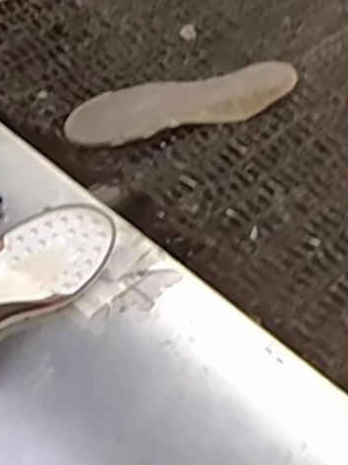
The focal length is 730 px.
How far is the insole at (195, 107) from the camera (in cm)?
81.4
